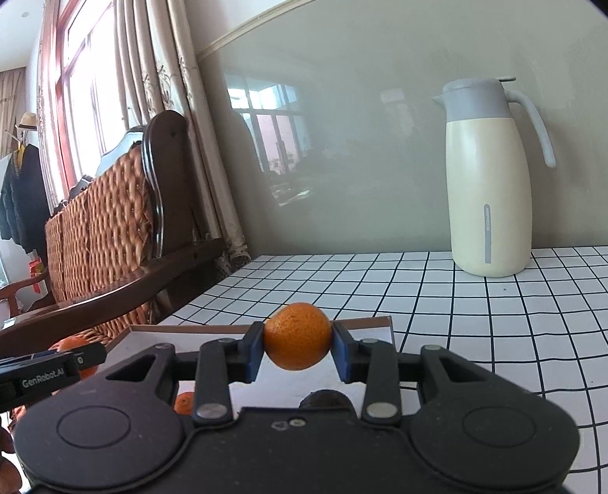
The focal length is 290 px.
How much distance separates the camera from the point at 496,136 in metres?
0.29

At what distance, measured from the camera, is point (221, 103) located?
0.63 m

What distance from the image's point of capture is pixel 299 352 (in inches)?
4.67

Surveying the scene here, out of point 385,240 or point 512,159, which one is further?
point 385,240

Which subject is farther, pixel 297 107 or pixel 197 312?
pixel 297 107

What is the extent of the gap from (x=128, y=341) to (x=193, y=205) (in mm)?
412

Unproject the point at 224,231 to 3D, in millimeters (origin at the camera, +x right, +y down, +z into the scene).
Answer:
(-195, -40, 690)

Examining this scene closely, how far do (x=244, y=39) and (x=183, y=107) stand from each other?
0.22m

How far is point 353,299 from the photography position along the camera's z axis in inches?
15.19

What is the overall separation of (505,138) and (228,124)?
22.94 inches

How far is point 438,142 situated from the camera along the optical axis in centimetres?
44.0

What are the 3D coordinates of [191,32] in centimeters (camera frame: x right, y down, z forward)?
(-30.5, -59.8, 59.2)

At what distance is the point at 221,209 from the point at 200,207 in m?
0.05

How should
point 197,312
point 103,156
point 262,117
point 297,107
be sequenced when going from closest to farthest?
point 197,312, point 297,107, point 262,117, point 103,156

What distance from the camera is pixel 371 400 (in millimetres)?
60

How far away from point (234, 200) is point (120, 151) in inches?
15.69

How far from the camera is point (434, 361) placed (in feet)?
0.25

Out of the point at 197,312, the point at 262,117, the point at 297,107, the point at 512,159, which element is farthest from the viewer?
the point at 262,117

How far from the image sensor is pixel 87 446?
3.3 centimetres

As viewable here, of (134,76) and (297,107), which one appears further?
(134,76)

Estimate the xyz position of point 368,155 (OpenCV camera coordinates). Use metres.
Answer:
(0.120, -0.171, 0.511)

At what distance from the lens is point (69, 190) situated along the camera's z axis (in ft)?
4.57

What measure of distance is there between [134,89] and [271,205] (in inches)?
21.58
